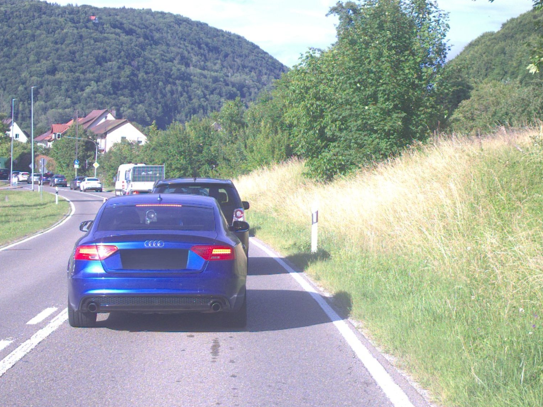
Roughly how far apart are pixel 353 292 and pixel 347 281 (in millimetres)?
1273

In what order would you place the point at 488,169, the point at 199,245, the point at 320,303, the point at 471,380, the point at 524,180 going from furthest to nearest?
the point at 488,169 → the point at 524,180 → the point at 320,303 → the point at 199,245 → the point at 471,380

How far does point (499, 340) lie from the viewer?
1034 centimetres

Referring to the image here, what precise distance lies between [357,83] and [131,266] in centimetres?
3485

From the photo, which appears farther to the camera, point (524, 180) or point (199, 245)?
point (524, 180)

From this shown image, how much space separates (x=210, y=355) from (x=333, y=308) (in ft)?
14.6

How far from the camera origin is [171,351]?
1118 cm

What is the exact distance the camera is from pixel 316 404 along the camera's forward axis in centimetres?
855

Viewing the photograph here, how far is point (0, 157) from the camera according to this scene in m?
77.3

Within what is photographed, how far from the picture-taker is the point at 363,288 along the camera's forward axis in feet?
54.1

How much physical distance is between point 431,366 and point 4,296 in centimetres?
800

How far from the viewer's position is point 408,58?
46.0 meters

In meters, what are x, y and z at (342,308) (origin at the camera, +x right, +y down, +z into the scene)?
(0.89, 1.31, 15.37)

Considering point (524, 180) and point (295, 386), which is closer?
point (295, 386)

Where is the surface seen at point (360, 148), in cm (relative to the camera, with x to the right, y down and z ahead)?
(345, -212, 4748)

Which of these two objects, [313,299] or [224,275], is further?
[313,299]

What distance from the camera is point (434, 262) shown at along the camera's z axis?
1875 cm

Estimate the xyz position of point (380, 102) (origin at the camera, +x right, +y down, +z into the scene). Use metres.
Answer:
(4.18, -3.87, 47.33)

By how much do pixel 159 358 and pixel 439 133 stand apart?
1454 inches

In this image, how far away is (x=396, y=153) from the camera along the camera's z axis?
151 ft

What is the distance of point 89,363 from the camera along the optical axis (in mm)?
10299

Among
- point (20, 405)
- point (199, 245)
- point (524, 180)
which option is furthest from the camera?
point (524, 180)

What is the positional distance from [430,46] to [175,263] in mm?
34743
